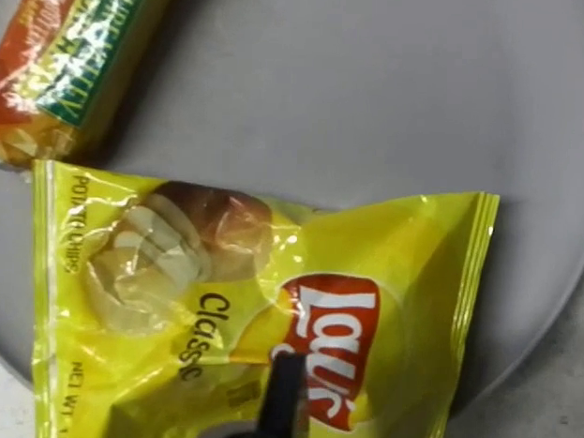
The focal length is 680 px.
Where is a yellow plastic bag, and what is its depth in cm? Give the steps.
Location: (201, 279)
Edges: (36, 346), (463, 348)
Apparent size = sqrt((463 - 36)^2 + (348 - 346)^2) = 427 px
True size: about 15.1 cm
Distance from the camera = focal length * true size / apparent size = 680 * 15.1 / 427 = 24.0 cm
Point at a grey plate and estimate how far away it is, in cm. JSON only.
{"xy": [342, 87], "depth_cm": 25.5}
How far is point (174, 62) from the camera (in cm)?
25.4
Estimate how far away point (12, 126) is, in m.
0.24
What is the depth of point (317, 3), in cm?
24.8
